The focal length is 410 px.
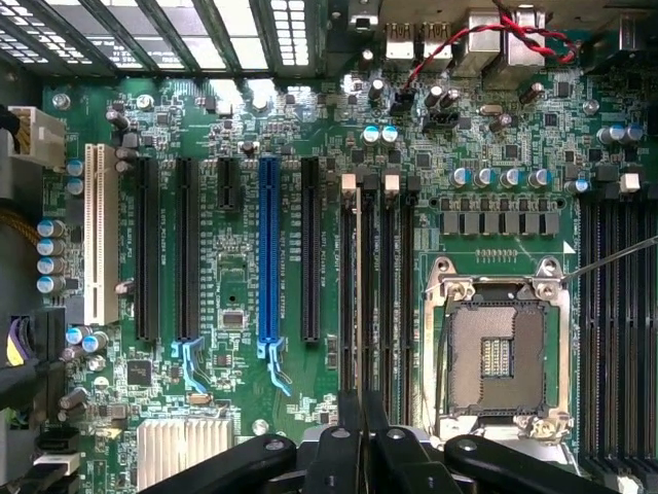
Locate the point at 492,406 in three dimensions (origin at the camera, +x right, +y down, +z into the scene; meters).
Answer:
(0.084, 0.079, 0.206)

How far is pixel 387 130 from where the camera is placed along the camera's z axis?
7.82 inches

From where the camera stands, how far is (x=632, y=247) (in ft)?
0.537

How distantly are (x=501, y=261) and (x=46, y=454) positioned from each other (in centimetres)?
24.9

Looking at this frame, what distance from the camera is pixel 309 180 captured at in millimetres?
200

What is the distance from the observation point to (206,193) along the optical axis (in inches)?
8.11

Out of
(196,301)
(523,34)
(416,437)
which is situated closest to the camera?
(416,437)

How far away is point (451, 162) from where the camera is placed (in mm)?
208

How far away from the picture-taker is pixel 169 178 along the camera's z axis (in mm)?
205

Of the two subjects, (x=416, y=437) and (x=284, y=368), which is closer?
(x=416, y=437)

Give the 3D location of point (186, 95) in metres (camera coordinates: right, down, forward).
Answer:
(-0.072, -0.080, 0.206)

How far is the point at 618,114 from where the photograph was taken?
0.209 m

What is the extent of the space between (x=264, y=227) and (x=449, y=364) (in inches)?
4.58

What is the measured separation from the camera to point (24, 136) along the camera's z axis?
176mm

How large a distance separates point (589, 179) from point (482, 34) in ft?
0.310

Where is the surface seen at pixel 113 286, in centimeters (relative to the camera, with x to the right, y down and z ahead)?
(-10.6, 1.7, 19.8)

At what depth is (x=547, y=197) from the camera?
0.684 feet

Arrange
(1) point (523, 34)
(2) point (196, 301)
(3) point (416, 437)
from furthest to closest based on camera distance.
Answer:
(2) point (196, 301) → (1) point (523, 34) → (3) point (416, 437)

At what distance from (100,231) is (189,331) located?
6.4 cm

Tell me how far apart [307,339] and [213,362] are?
0.051m

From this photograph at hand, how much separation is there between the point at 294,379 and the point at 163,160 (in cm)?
13.0

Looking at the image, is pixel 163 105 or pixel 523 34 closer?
pixel 523 34
